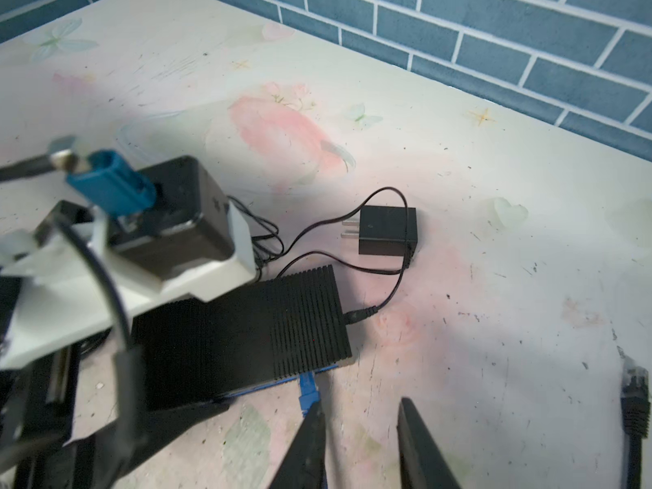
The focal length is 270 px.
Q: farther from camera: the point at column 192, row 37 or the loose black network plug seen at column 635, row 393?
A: point at column 192, row 37
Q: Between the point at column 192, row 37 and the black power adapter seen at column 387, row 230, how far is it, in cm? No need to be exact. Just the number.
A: 44
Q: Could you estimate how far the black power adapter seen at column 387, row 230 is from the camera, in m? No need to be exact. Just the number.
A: 0.22
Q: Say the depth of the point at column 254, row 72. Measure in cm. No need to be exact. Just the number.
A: 40
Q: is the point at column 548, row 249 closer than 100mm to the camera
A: no
